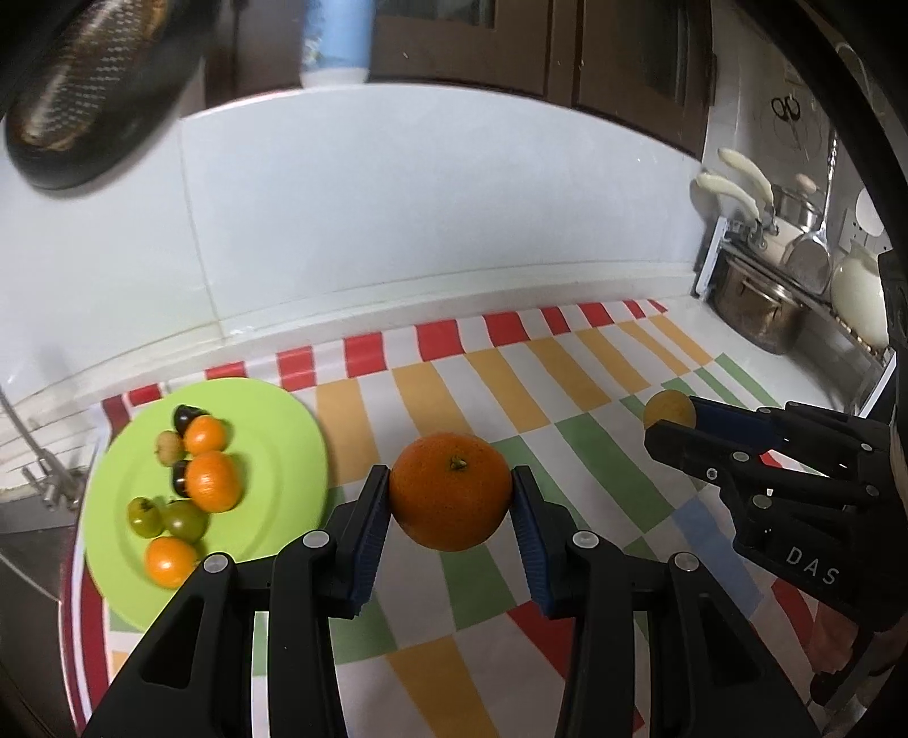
Q: Looking at the picture, what's the actual width of the large orange @ (450, 491)?
A: Roughly 38 mm.
Q: which is deeper the lime-green plate @ (283, 443) or the large orange @ (450, 491)
A: The lime-green plate.
